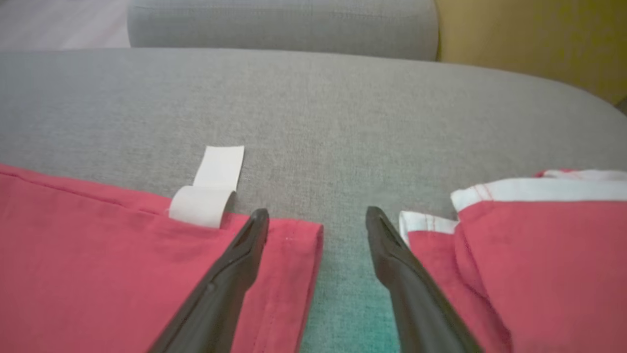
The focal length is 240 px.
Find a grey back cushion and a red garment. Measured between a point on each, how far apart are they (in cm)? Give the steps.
Grey back cushion: at (386, 28), depth ≈ 38.0 cm
Red garment: at (105, 264), depth ≈ 11.6 cm
Offset in the image plane ≈ 37.2 cm
Depth offset = 38.0 - 11.6 = 26.4 cm
Total distance = √(offset in the image plane² + depth offset²) = √(37.2² + 26.4²) = 45.6 cm
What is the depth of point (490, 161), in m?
0.166
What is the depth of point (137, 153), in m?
0.155
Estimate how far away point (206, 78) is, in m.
0.207
